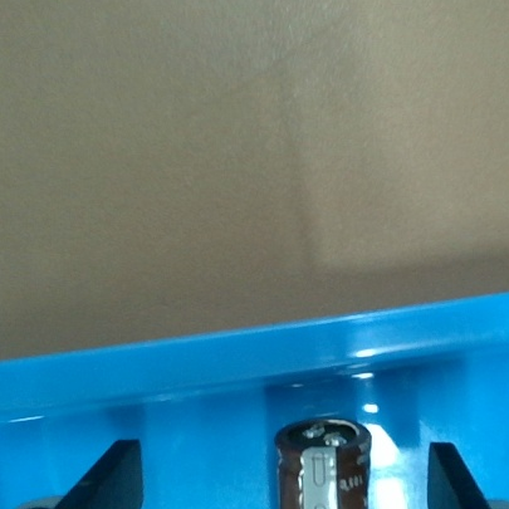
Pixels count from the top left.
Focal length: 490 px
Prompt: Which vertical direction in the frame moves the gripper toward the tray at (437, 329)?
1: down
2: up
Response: 2

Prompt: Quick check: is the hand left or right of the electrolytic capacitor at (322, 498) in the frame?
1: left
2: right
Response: 1

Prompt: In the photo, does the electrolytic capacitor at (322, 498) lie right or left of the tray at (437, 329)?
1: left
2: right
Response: 1

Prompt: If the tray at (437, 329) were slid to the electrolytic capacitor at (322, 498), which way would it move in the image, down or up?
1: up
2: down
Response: 2

